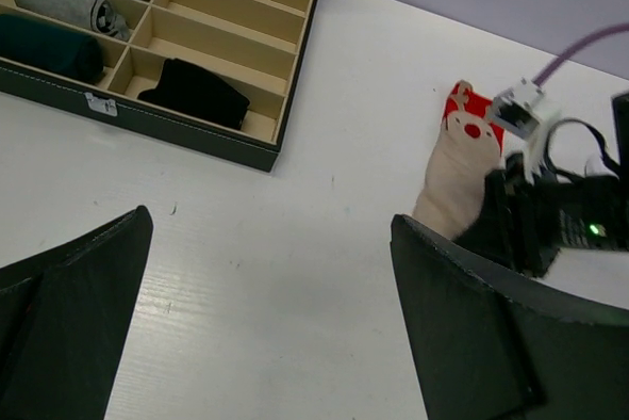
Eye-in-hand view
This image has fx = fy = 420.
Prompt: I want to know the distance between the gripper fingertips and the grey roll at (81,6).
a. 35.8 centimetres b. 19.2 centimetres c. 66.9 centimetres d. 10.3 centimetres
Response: a

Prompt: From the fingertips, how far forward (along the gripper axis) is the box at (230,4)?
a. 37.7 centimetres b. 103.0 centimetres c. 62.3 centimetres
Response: a

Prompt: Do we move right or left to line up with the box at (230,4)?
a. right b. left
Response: b

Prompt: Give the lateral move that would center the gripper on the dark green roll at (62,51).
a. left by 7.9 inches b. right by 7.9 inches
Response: a

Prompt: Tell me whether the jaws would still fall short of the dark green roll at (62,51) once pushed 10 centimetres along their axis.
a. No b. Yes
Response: b

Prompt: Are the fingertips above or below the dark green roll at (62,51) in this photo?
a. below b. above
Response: a

